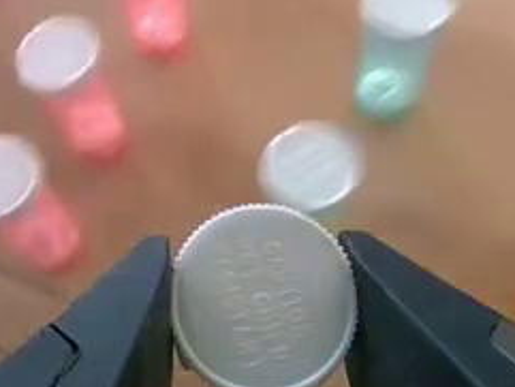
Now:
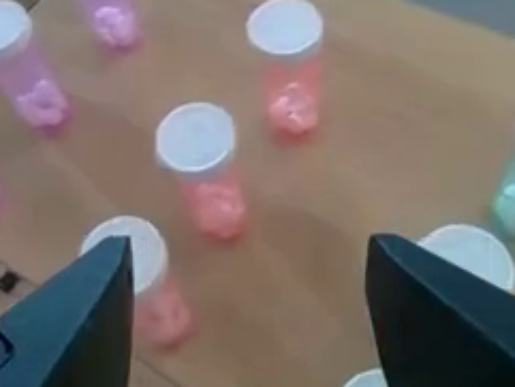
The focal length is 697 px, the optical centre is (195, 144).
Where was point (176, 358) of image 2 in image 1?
[68, 277]
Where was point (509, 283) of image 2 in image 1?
[366, 149]
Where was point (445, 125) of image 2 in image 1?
[307, 25]
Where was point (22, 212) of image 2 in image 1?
out of view
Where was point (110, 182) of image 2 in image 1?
out of view
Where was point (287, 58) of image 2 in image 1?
out of view
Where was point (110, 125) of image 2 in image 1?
out of view
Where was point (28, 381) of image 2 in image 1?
on the gripper
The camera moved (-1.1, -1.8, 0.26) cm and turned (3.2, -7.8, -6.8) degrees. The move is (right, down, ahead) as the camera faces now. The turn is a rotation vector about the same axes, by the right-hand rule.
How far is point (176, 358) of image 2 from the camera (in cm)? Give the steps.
Same point in image 1: (68, 277)
Lens distortion: small
Corrected for the turn = (68, 277) rotated by (-3.2, 7.8, 6.8) degrees = (146, 305)
Parallax in y = 305 - 358 = -53 px
Pixels from centre = 305 - 144 = 161 px
Depth = (focal length * move down - pixels from centre * move ahead) / parallax = (697 * (-1.8) - 161 * 0.26) / (-53) = (-1254.6 - 41.86) / (-53) = -1296.46 / (-53) = 24.5 cm
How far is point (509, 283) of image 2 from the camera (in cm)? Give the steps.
Same point in image 1: (366, 149)
Lens distortion: small
Corrected for the turn = (366, 149) rotated by (-3.2, 7.8, 6.8) degrees = (467, 216)
Parallax in y = 216 - 283 = -67 px
Pixels from centre = 216 - 144 = 72 px
Depth = (focal length * move down - pixels from centre * move ahead) / parallax = (697 * (-1.8) - 72 * 0.26) / (-67) = (-1254.6 - 18.72) / (-67) = -1273.32 / (-67) = 19.0 cm
